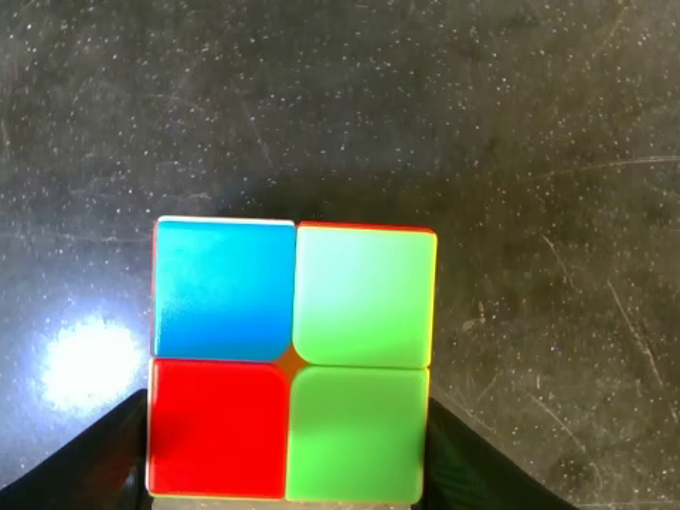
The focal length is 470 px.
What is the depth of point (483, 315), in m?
0.134
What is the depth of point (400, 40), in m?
0.132
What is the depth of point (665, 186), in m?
0.134
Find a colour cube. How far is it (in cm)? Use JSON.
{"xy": [293, 305], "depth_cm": 8.1}
